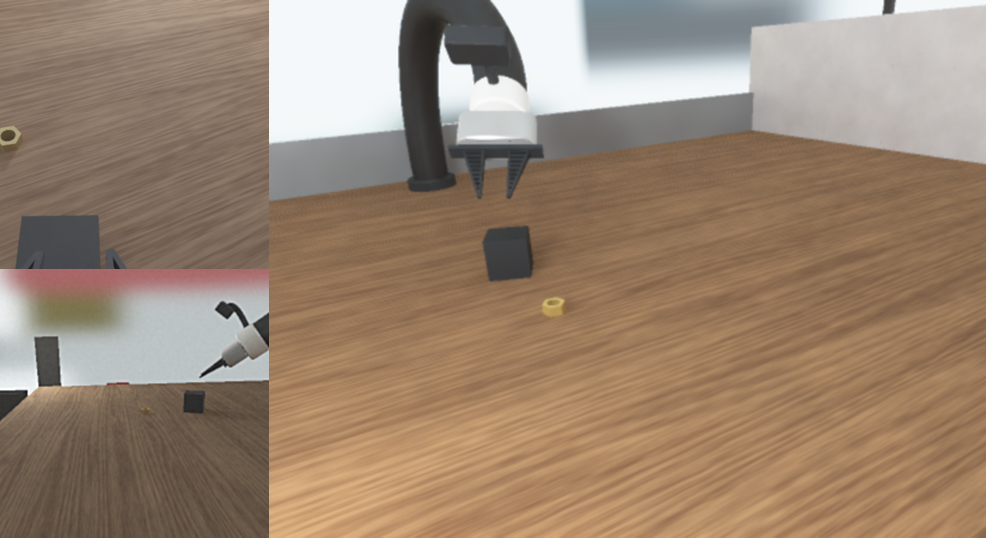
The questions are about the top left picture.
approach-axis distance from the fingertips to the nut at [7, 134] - 14.9 centimeters
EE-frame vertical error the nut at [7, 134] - Up: 1.2 centimeters
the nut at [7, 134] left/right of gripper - Left
